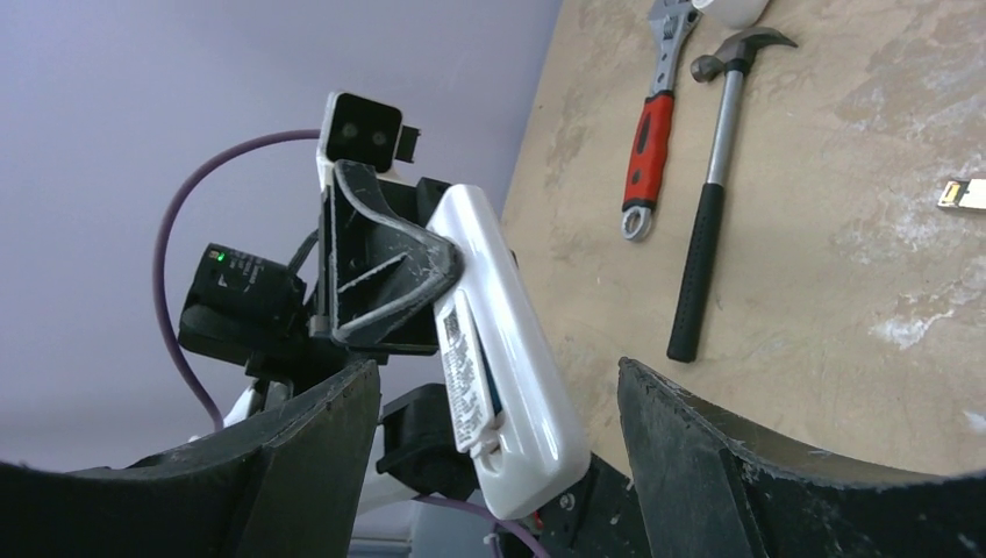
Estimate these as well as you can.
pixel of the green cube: Can't see any green cube.
hammer (x, y): column 711, row 221
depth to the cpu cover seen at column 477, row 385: No cpu cover in this image.
red-handled wrench position in the image: column 649, row 127
